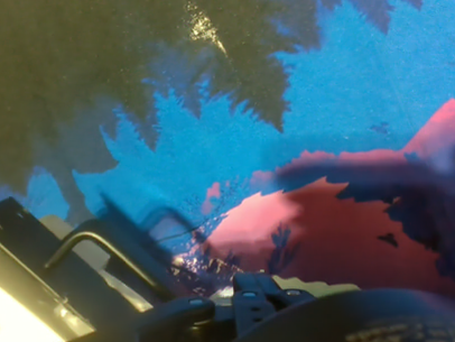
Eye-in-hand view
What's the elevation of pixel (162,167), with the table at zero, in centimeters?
0.0 centimeters

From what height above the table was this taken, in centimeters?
35.6 centimeters

